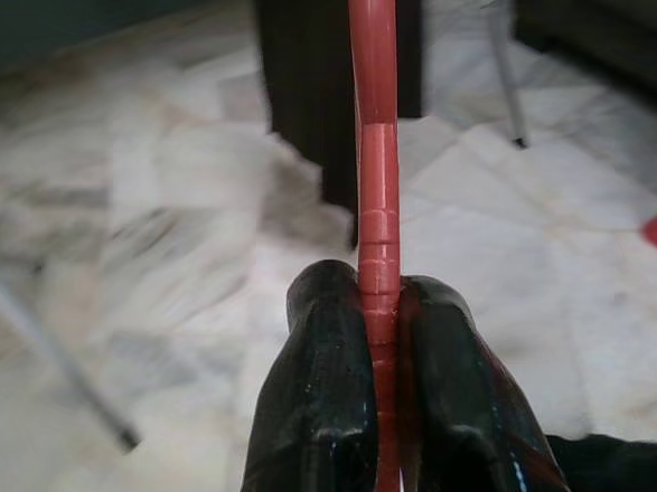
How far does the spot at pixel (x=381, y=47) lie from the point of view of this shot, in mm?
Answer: 85 millimeters
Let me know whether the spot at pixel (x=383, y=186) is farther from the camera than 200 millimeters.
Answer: nope
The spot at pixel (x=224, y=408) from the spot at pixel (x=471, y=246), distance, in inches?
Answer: 23 inches
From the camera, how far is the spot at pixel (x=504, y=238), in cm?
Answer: 97 centimeters
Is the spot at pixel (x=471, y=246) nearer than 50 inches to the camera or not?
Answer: yep
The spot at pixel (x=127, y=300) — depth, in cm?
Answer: 89 centimeters
